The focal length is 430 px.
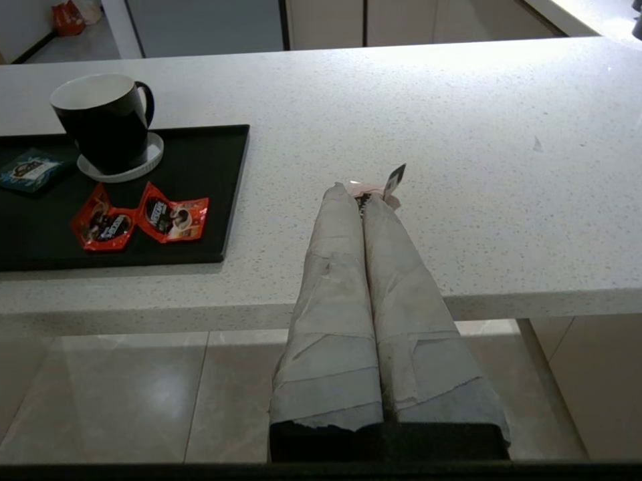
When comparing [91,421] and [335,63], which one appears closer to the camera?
[335,63]

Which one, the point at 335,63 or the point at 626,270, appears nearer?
the point at 626,270

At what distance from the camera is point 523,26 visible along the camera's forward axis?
118.7 cm

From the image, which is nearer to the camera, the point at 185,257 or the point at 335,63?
the point at 185,257

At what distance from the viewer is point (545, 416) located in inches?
45.58

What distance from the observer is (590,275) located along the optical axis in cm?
38.1

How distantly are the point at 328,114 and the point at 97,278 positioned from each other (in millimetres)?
371

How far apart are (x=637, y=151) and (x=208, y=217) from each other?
1.674 feet

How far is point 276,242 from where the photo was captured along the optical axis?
1.403 feet

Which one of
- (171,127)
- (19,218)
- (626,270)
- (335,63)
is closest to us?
(626,270)

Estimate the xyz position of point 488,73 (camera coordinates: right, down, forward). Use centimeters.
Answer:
(26.8, -26.7, 68.6)

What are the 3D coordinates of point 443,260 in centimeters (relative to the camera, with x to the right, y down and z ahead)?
(11.3, 1.8, 40.0)

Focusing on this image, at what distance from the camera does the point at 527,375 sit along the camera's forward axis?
1239 mm

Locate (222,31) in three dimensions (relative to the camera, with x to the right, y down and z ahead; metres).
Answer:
(-0.427, -0.907, 1.865)

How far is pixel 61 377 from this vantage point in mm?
1301

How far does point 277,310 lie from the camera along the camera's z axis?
374 mm

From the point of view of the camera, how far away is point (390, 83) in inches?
26.60

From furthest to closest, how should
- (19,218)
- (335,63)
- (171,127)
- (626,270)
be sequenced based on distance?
(335,63) > (171,127) > (19,218) > (626,270)

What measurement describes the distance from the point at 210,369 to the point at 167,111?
34.70 inches

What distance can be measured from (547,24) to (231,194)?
3.294 ft

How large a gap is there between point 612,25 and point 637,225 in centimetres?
63.8

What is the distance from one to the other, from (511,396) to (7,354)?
142.8 centimetres

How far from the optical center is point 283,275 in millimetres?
395
